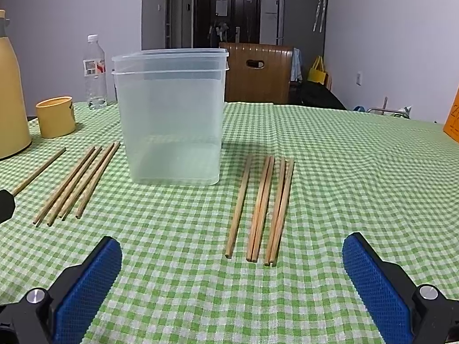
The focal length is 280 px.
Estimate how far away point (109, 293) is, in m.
0.201
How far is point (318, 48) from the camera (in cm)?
293.6
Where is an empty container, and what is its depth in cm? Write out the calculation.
Position in the image: (172, 122)
Edge pixels: (120, 117), (223, 117)
Size in pixels = 223 − 120 = 103 px
Real size ≈ 13.4 cm
Depth = focal length × real size ÷ size in pixels = 280 × 13.4 ÷ 103 = 36.4 cm
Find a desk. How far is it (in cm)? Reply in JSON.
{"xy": [368, 184], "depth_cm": 37.7}
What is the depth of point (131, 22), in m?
2.513
